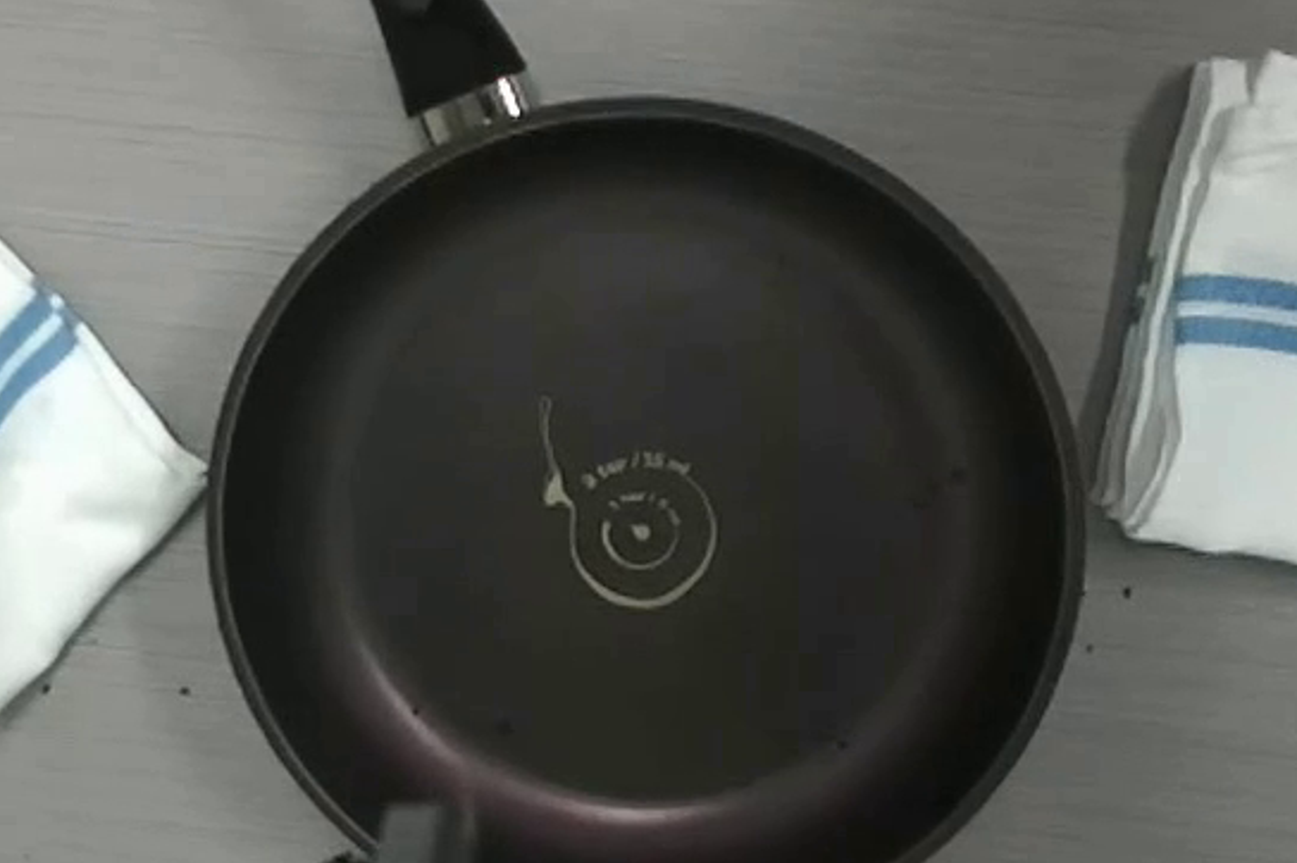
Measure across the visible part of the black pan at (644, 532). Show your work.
Actual size: about 28.7 cm
Edge pixels: (247, 347), (1071, 461)
Size in pixels = sqrt((1071 - 247)^2 + (461 - 347)^2) = 832 px
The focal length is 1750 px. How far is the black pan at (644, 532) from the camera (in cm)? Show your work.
Distance from the camera = focal length * actual size / size in pixels = 1750 * 28.7 / 832 = 60.4 cm
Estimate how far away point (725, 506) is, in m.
0.66
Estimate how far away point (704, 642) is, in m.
0.67
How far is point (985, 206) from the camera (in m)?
0.63
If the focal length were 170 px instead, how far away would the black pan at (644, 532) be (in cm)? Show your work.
Distance from the camera = focal length * actual size / size in pixels = 170 * 28.7 / 832 = 5.9 cm
